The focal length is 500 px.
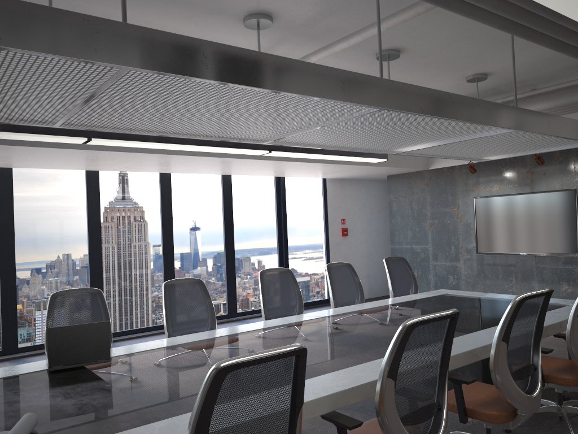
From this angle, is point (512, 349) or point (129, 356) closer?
point (512, 349)

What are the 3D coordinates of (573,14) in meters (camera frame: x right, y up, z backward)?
(1.24, 0.89, -2.19)

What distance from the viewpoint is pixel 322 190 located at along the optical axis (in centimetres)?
1012

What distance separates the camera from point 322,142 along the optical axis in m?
4.38

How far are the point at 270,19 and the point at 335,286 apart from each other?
9.17ft

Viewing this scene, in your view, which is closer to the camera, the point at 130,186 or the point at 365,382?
the point at 365,382

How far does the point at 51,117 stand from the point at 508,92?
6.20 m

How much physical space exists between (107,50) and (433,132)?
2.85 meters

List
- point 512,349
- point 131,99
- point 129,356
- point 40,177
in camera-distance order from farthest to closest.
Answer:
point 40,177 → point 129,356 → point 512,349 → point 131,99

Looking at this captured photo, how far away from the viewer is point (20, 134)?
13.8 feet

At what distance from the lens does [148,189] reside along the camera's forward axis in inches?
314

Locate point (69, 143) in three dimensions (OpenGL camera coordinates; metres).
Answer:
(-2.38, 0.79, -5.44)

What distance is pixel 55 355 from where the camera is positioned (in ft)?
10.2

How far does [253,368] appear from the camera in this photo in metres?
1.77

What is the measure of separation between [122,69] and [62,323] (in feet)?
8.04

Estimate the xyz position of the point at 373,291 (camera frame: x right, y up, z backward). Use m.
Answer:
(1.84, -1.62, -10.85)

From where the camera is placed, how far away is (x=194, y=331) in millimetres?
4381

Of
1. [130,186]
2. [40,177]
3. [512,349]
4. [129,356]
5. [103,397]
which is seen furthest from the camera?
[130,186]

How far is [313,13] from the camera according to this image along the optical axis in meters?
4.17

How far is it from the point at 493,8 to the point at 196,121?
1946 mm

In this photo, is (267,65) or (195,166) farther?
(195,166)

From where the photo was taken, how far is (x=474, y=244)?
848cm

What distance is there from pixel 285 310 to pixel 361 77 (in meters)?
2.79
